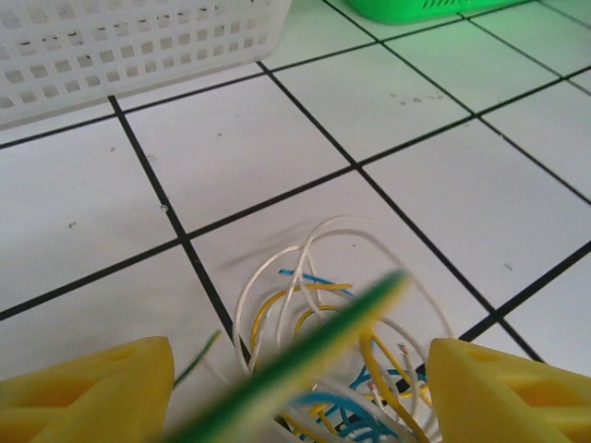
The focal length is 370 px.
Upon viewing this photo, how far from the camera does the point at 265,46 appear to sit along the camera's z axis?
9.58 inches

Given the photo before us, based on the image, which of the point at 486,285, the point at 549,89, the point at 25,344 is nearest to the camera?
the point at 25,344

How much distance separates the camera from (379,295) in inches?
6.10

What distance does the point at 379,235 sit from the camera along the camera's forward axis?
176mm

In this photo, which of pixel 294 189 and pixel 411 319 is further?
pixel 294 189

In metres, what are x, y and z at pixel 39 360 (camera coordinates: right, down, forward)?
(-0.093, 0.050, 0.132)

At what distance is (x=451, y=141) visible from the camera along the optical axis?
220 millimetres

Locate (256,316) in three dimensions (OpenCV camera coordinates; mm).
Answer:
(-15, 37, 148)

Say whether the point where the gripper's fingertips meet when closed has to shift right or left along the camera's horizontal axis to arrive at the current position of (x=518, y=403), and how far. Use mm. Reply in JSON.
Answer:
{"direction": "right", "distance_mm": 37}

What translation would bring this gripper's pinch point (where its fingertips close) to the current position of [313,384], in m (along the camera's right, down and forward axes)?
(0.006, 0.024, 0.038)

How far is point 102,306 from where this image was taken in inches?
5.72

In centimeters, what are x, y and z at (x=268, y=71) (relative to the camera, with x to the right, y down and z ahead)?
(-1.7, -10.4, 24.9)

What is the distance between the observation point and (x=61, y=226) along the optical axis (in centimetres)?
16.6

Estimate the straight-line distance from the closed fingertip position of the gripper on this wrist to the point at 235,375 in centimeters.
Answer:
5.1

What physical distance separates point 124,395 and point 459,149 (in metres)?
0.212

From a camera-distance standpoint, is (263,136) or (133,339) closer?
(133,339)

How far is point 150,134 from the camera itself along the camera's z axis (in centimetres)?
20.5

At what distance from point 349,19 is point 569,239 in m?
0.232

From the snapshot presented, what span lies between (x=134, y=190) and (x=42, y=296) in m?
0.062

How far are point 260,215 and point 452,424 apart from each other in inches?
4.71

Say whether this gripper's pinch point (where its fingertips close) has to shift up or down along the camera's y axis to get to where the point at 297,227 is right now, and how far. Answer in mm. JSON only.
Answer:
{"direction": "up", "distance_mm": 32}

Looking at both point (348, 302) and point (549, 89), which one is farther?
point (549, 89)

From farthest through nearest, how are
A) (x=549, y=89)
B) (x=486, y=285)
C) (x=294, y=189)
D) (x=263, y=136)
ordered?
(x=549, y=89)
(x=263, y=136)
(x=294, y=189)
(x=486, y=285)

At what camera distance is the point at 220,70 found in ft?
0.796

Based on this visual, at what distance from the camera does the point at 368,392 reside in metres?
0.134

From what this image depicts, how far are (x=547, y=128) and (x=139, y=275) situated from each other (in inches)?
10.15

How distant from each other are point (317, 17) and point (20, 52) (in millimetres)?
217
